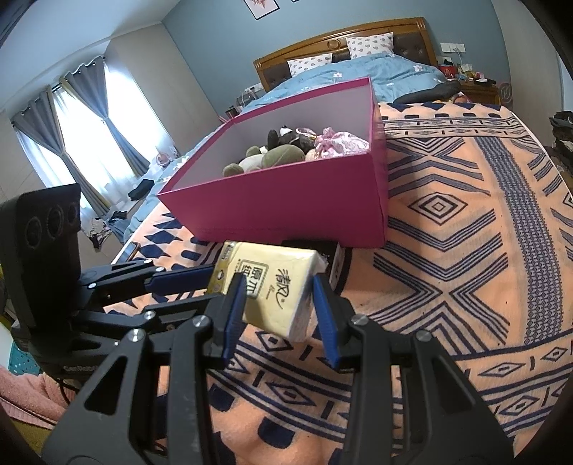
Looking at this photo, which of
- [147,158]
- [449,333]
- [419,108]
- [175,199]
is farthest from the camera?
[147,158]

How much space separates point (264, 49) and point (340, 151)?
2.355 metres

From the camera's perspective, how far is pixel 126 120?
1918 mm

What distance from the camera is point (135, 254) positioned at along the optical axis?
1.455 ft

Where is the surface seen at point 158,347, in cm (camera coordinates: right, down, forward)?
(-4.4, 4.6, 6.4)

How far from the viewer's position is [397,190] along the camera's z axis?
0.237 metres

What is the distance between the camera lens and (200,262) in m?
0.313

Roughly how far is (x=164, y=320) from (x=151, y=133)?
284.0 cm

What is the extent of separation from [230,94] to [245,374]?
2.918 metres

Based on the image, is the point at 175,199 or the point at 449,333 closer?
the point at 449,333

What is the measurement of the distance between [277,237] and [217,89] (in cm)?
290.1

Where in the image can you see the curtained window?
(90, 143)

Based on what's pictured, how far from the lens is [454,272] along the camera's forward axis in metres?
0.143

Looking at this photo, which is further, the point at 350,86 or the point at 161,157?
the point at 161,157

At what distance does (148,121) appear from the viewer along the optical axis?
82.76 inches

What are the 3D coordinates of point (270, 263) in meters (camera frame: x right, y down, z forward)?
(-0.004, 0.023, 0.131)

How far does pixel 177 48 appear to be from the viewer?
2.020 metres

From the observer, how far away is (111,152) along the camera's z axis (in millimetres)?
1909
